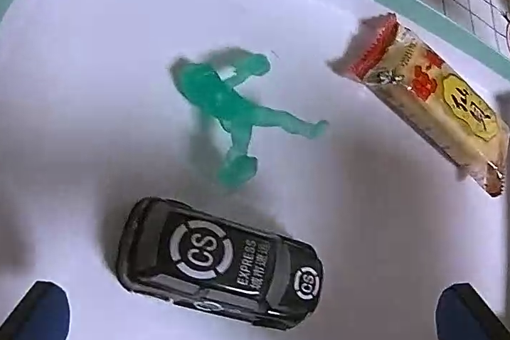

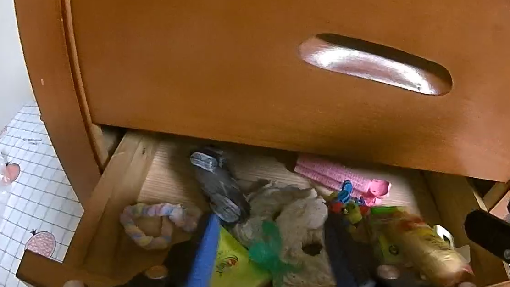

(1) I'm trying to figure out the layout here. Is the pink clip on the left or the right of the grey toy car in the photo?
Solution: Right.
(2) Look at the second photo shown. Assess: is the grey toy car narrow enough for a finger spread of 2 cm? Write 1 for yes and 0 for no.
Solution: 0
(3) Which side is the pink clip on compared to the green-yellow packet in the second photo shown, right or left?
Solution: Right.
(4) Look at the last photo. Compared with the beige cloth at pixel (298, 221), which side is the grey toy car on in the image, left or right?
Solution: Left.
